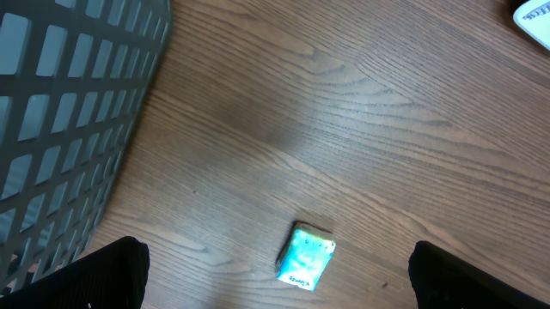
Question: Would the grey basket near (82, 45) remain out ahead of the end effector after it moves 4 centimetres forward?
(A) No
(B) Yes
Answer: B

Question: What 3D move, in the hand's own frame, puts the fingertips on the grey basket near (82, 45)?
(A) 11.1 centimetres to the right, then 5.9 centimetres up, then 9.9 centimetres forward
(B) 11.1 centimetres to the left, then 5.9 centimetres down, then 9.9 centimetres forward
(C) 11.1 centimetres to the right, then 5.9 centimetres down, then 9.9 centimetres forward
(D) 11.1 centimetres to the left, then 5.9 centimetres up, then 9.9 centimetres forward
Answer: D

